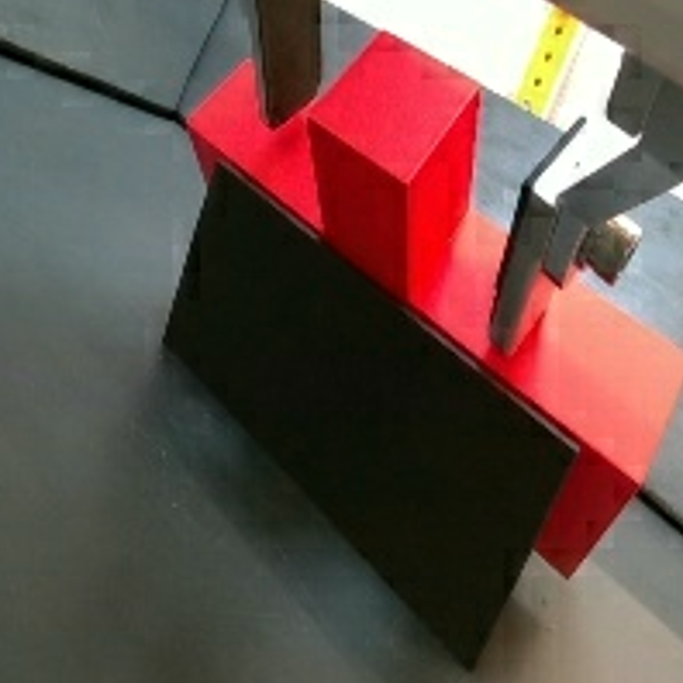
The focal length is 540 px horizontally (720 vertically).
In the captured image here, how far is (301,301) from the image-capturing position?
15.2cm

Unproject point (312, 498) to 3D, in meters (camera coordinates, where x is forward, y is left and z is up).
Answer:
(0.153, 0.008, -0.033)

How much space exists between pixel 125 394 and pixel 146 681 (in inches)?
2.73

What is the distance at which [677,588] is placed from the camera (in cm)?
24.1

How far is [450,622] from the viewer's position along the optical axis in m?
0.135

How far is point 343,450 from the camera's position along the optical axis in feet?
0.483

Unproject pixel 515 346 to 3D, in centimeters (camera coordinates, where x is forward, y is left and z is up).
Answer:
(13.0, -4.2, -0.1)

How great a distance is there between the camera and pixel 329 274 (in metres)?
0.147

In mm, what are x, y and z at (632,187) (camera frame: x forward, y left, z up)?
(92, -51, 20)

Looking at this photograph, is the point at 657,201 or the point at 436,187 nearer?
the point at 436,187

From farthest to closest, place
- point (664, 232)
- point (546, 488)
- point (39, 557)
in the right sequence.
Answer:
point (664, 232), point (546, 488), point (39, 557)

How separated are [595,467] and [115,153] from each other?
0.962ft

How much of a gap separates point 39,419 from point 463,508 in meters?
0.100

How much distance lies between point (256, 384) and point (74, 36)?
1.157ft

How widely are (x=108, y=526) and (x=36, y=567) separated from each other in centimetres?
1.6

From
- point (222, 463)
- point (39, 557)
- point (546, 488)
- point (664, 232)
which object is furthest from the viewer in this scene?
point (664, 232)

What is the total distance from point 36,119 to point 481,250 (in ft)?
0.868

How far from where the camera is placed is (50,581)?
0.096 meters

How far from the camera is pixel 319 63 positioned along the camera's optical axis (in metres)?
0.158

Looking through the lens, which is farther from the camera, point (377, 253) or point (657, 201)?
point (657, 201)

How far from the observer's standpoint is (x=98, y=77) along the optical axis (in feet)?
1.375

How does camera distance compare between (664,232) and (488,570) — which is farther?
(664,232)

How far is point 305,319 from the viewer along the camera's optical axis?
15.1 cm
